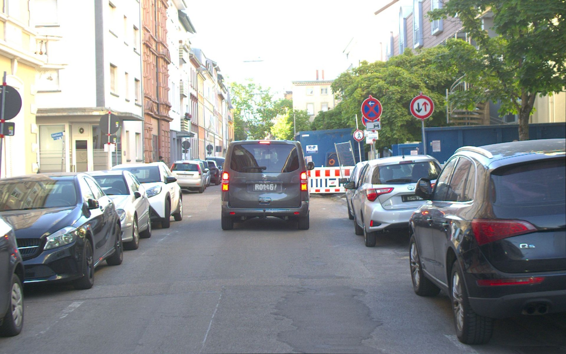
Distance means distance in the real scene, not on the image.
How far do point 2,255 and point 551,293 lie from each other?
175 inches

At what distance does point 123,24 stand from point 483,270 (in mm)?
40019

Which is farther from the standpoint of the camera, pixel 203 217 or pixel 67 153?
pixel 67 153

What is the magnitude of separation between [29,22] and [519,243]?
67.9 ft

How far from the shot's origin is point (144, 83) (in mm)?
51729

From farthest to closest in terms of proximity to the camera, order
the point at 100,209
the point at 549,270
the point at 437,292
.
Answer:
the point at 100,209 > the point at 437,292 > the point at 549,270

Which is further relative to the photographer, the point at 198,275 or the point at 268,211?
the point at 268,211

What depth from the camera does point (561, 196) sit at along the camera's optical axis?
9419 mm

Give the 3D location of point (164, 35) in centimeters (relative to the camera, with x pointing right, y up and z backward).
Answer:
(-707, 831, -6148)

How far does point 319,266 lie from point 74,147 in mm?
29470

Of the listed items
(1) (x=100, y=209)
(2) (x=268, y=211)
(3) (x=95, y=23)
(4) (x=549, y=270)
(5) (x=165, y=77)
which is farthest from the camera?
(5) (x=165, y=77)

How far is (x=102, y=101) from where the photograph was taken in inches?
1663

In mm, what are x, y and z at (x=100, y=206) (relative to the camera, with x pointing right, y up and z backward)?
(-2323, -428, -13021)

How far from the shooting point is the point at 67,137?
40175 mm

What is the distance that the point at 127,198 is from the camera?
17.9 metres

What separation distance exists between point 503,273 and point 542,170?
0.91 metres

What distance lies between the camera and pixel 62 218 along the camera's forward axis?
12265 millimetres

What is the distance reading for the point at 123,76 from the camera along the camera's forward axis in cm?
4613

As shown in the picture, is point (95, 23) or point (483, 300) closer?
point (483, 300)

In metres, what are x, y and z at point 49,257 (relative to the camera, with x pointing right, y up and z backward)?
(-2.68, -0.96, -11.66)

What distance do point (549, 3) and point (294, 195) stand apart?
629 cm

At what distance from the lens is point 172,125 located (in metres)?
62.3

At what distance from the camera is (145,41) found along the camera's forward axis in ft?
176
